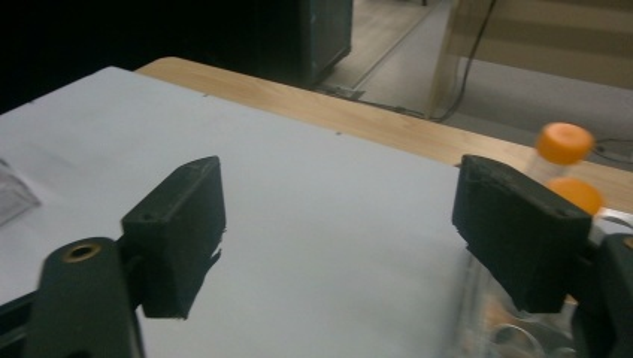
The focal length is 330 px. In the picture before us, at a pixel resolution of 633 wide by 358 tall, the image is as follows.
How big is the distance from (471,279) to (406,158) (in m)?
0.148

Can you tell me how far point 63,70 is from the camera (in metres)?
1.057

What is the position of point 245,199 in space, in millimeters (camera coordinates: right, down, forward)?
(-66, 19, 302)

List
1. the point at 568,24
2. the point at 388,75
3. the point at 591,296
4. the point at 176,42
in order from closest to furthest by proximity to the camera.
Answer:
the point at 591,296
the point at 568,24
the point at 176,42
the point at 388,75

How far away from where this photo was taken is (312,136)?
37.1 cm

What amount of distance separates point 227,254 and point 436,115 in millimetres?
1536

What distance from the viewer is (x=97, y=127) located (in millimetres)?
389

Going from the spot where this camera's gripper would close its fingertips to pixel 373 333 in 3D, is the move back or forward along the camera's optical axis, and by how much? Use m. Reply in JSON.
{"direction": "forward", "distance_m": 0.100}

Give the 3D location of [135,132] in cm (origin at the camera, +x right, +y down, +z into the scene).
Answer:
(-21.4, -5.6, 38.2)

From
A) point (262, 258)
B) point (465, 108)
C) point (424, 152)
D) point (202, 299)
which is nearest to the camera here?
point (202, 299)

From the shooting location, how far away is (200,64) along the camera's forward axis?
0.560m

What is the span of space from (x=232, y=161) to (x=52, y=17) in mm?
1061

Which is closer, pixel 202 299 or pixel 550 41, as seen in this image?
pixel 202 299

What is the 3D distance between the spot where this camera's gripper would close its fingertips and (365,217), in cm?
17.7

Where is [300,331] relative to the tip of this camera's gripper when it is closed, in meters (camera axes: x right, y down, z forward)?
(-0.019, 0.095, 0.101)

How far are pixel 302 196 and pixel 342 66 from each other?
6.246 feet

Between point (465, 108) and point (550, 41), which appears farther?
point (465, 108)

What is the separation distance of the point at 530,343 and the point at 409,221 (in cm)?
12.9

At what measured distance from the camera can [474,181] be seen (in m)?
0.092

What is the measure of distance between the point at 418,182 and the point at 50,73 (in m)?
1.227

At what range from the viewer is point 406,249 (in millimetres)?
258

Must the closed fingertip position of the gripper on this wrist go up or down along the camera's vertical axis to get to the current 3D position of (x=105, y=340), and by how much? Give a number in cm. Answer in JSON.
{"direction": "down", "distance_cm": 1.7}

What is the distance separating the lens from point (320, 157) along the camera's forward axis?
1.124ft

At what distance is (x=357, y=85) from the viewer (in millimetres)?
1866

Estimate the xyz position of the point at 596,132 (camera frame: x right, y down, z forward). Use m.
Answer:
(1.322, -0.222, 1.520)

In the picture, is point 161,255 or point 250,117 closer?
point 161,255

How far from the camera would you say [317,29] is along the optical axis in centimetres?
155.3
